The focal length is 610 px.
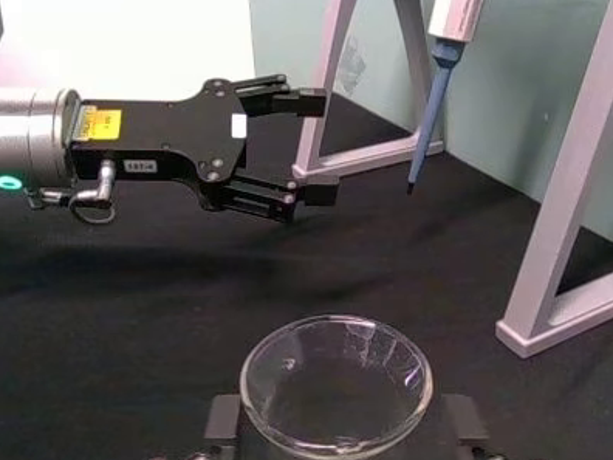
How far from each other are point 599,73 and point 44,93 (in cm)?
29.6

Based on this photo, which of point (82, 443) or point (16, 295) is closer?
point (82, 443)

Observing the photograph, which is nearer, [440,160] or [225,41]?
[440,160]

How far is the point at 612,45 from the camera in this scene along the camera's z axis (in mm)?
300

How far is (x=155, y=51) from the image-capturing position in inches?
40.36

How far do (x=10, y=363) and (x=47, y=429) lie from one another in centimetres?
6.8

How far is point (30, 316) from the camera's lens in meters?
0.412

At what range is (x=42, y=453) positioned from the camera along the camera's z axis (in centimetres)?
31.1

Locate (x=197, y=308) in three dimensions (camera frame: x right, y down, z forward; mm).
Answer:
(-74, 53, 414)

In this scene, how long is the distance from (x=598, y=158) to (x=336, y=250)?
8.35 inches

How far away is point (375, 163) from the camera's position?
610mm

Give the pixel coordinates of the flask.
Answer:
[335, 426]

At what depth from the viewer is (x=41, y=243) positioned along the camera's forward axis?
1.635 ft

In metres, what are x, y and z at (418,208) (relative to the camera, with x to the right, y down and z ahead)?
(0.098, -0.019, 0.533)

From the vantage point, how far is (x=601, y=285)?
15.68 inches

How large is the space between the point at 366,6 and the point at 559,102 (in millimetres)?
309

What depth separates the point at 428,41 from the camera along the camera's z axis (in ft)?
2.031
